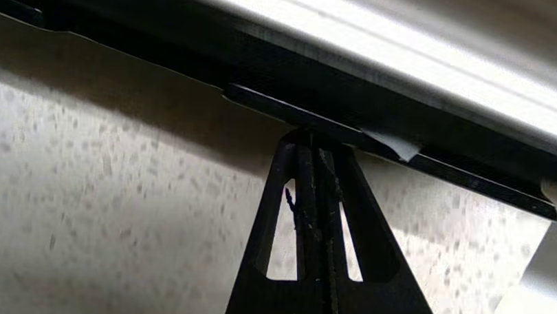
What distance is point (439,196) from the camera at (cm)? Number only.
16.9
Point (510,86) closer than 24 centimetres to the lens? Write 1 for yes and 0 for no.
1
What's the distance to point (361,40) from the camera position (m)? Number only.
0.093
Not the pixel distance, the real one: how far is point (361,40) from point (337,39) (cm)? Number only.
0.5
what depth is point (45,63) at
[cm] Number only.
15.6
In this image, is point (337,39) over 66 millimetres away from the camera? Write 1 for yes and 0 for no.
1
